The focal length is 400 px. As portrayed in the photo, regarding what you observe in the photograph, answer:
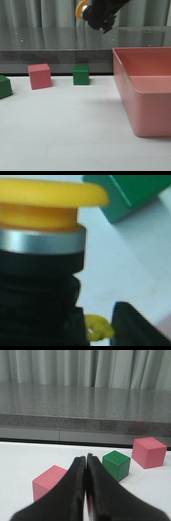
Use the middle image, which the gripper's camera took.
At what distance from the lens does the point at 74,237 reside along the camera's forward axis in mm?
96

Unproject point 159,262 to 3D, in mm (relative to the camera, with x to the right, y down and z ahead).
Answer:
(63, 2, 361)

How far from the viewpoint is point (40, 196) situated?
3.48 inches

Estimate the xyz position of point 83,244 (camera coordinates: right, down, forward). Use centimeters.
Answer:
(0.0, -0.4, 10.1)

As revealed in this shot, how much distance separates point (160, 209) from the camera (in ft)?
1.211

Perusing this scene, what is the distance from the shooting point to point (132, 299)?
34.9cm

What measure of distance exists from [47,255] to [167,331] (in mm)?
220

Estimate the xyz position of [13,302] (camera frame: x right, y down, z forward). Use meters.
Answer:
(-0.017, 0.010, 0.094)

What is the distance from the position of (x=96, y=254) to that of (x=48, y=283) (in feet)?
0.827

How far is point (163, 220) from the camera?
1.207 feet

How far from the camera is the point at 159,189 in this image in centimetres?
31.7

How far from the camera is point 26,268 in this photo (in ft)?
0.303

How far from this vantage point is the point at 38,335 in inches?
3.76

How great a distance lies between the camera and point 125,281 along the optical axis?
1.149 feet

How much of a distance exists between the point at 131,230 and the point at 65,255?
0.884 feet
